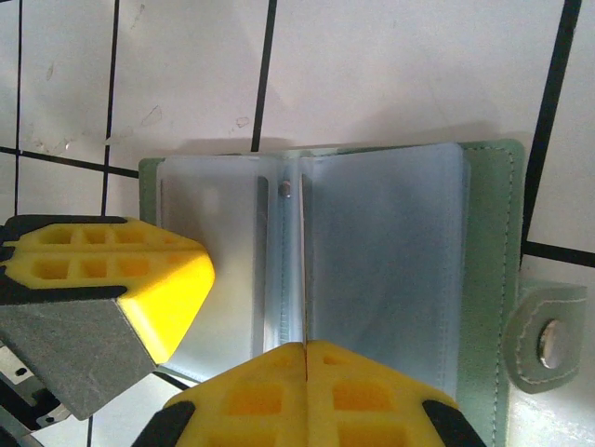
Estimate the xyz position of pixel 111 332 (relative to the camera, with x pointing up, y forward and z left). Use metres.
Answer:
(-0.033, 0.113, 0.058)

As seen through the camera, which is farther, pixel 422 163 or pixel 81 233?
pixel 81 233

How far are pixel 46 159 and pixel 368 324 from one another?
227 mm

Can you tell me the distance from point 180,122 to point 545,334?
164 millimetres

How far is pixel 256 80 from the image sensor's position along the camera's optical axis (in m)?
0.150

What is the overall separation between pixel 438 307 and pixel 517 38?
81 mm

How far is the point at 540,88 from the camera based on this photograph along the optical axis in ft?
0.338

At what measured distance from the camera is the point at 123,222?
0.147 meters

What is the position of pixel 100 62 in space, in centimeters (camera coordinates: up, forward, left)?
(9.0, 19.9, 10.7)

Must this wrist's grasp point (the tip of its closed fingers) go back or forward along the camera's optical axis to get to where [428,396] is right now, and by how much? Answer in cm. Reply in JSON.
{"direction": "back", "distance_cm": 2.9}

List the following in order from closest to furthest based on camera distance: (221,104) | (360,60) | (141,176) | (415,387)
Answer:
(415,387), (360,60), (221,104), (141,176)

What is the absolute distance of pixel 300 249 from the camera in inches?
5.16

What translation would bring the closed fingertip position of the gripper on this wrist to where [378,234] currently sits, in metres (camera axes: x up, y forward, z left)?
(0.032, 0.024, -0.024)

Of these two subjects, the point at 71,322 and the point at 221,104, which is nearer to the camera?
the point at 71,322

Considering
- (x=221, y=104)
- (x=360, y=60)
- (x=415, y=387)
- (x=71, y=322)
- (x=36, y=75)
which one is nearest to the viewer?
(x=415, y=387)

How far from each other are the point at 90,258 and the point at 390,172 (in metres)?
0.103

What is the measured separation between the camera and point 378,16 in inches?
4.89

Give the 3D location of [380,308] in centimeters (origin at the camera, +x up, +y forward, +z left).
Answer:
(-2.6, 11.8, -2.7)

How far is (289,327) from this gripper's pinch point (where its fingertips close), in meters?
0.042

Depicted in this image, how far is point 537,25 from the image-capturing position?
103mm

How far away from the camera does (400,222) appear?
113 millimetres

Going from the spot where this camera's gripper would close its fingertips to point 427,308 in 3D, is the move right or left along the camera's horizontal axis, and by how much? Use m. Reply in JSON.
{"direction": "right", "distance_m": 0.037}

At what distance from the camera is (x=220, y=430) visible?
5.8 cm

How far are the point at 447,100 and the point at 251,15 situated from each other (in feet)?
0.288

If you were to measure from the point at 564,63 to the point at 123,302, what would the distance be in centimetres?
14.3

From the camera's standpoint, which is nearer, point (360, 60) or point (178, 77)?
point (360, 60)

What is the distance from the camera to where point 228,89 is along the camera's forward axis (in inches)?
6.20
